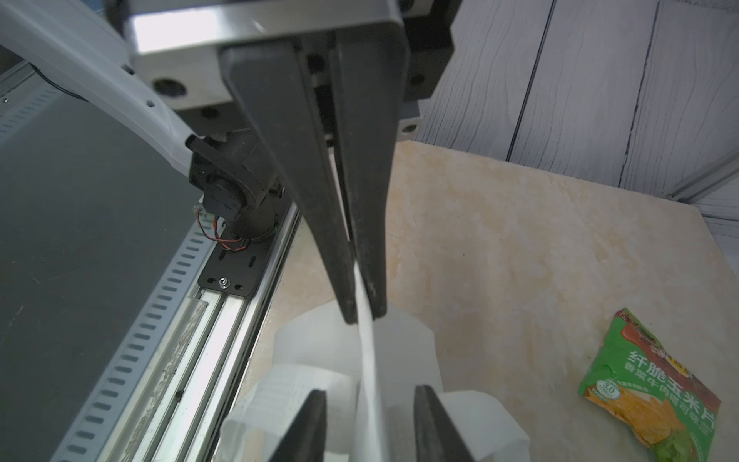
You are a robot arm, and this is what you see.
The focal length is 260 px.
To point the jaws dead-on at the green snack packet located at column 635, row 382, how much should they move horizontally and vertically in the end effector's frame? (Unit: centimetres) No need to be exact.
right: 30 cm and down: 17 cm

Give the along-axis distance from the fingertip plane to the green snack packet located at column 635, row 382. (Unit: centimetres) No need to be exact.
14 cm

